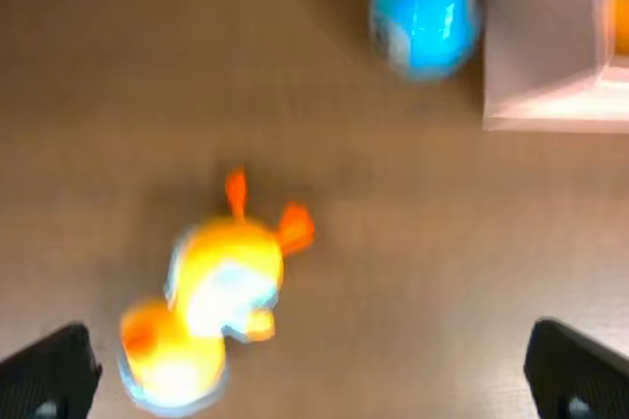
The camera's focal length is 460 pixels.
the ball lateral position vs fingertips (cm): right by 5.5
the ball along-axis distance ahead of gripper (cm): 16.2
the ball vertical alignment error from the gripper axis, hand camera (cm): up by 5.2
